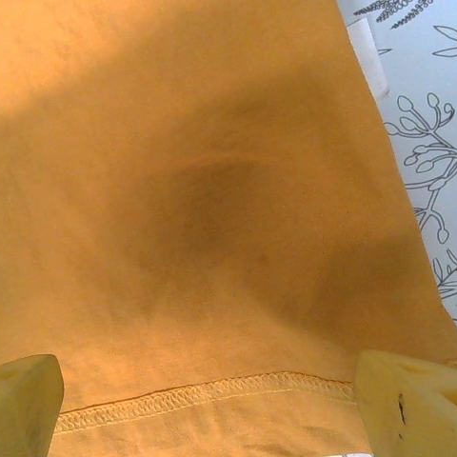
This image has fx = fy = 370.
What direction should the gripper shift laterally to get farther from the stitched hem located at (155, 404)?
a. left
b. right

b

Is the gripper to the right or left of the cloth located at (150, 194) in the image?
a. right
b. left

a

To drag the cloth located at (150, 194) across to the stitched hem located at (155, 404), does it go up or down in the image?
a. up
b. down

b

